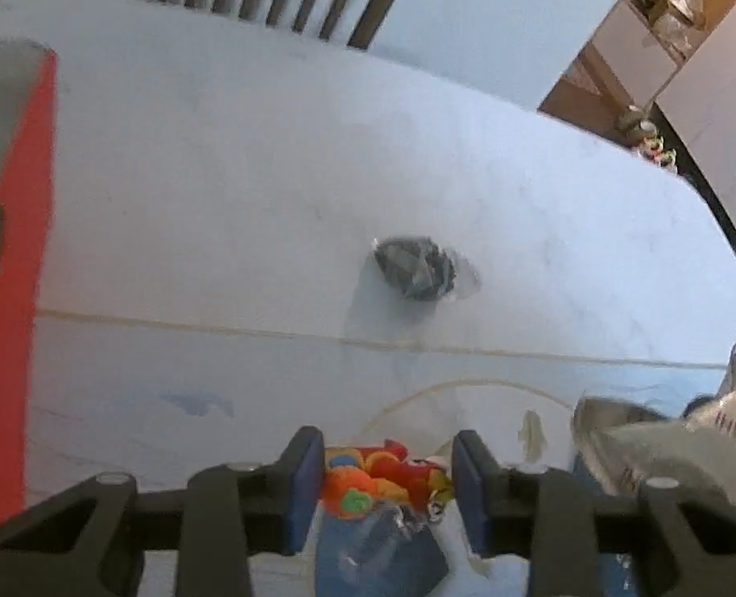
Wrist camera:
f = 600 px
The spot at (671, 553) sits 68 mm from the camera.
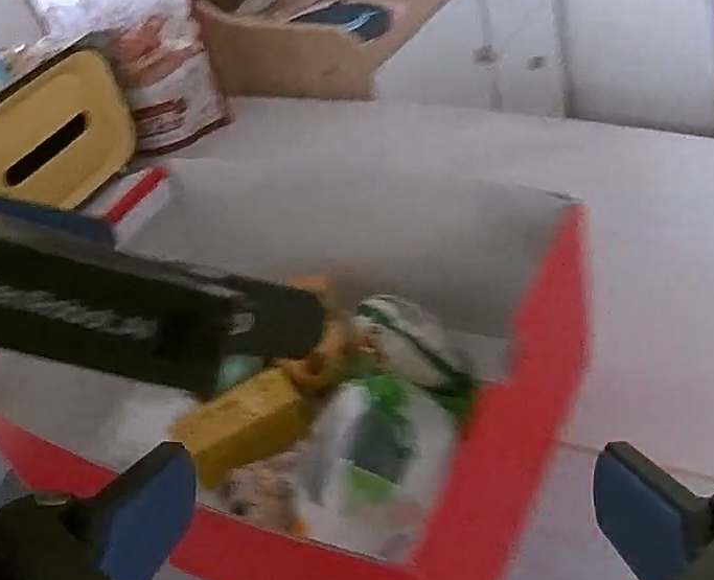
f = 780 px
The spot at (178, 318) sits 146 mm from the camera.
